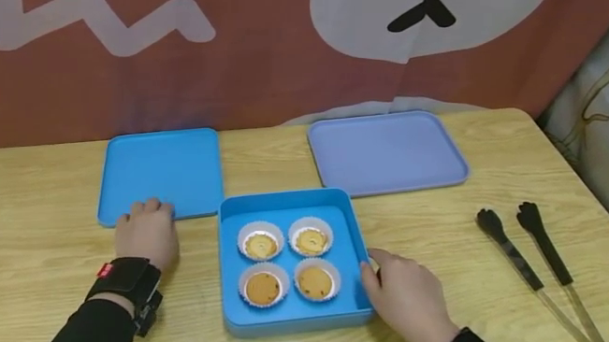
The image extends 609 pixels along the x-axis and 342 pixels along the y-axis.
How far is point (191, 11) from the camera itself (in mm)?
521

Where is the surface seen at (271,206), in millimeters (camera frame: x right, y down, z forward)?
(-47, 54, 637)

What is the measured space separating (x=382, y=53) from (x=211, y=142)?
1.057 ft

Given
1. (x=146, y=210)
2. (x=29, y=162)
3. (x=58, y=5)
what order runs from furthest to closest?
(x=29, y=162) > (x=146, y=210) > (x=58, y=5)

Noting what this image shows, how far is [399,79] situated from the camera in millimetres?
722

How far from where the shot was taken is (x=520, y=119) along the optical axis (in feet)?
2.693

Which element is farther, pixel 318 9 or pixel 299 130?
pixel 299 130

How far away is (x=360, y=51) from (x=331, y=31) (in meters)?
0.067

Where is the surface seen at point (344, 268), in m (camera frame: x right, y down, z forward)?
(0.051, 0.140, 0.617)

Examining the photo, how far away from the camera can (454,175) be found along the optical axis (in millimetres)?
739

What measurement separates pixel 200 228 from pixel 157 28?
0.323 meters

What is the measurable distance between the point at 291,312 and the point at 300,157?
272mm

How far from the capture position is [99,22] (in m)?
0.515

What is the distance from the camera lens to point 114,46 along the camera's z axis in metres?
0.546

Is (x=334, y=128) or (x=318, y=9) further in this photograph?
(x=334, y=128)

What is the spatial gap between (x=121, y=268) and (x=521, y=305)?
1.613ft

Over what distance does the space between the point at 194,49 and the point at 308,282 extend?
37.4cm

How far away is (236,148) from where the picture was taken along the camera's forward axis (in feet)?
2.523

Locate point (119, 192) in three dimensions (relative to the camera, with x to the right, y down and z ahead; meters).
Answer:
(-0.283, 0.037, 0.669)

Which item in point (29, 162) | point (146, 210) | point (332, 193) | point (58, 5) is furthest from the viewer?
point (29, 162)

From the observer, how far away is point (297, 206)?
0.646 m

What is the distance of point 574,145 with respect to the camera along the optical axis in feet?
2.582
